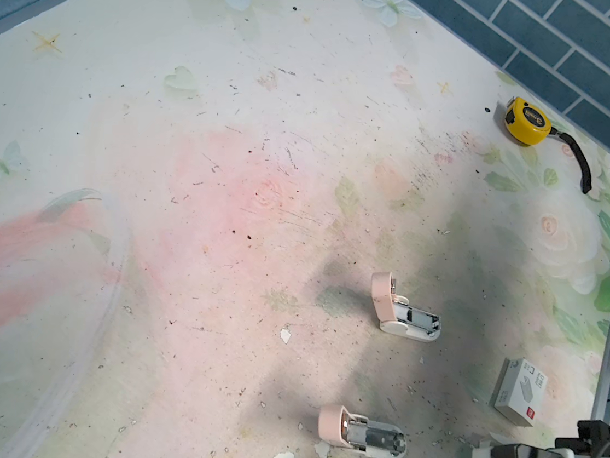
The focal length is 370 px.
Prompt: Please tell me the depth of the small box at (521, 397) as seen from the camera.
Response: 35.2 cm

Prompt: Planning a pinch grasp: is the small box at (521, 397) narrower than the 9 cm finger gap?
Response: yes

